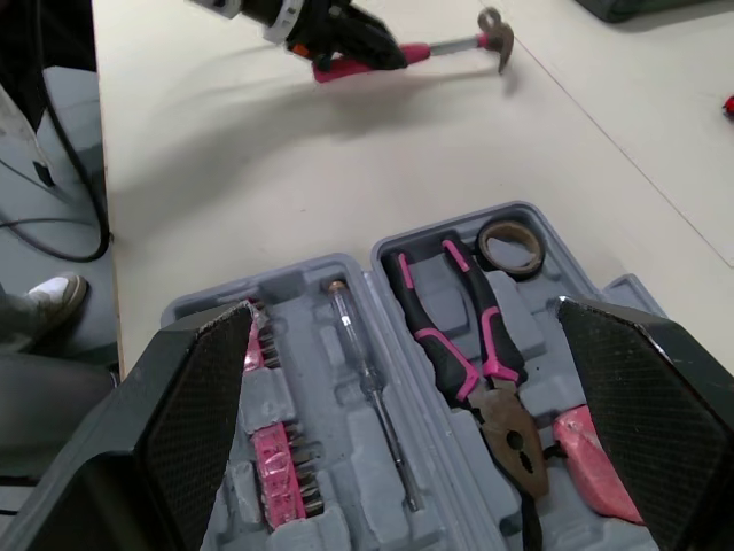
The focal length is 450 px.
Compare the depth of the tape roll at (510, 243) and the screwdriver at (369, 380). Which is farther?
the tape roll
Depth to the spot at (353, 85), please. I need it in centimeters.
40.4 centimeters
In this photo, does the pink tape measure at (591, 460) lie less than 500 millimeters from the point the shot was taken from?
yes
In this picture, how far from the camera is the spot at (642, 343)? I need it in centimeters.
7.2 centimeters
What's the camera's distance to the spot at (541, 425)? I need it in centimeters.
23.4 centimeters
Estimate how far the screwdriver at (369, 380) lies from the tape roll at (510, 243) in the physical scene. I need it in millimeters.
133 millimeters
